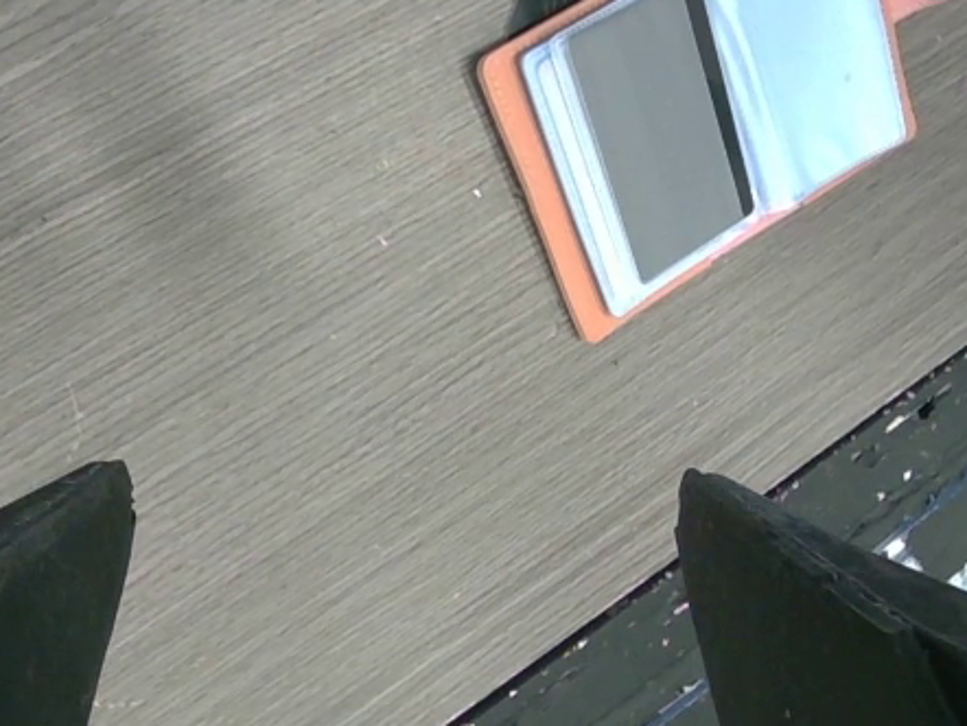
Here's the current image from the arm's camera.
Turning the camera which way, left or right, would fail to move the dark rectangle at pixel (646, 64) toward the centre of the frame?
Answer:
left
Where should a highlight box go to cover the dark rectangle, left or right?
Answer:
right
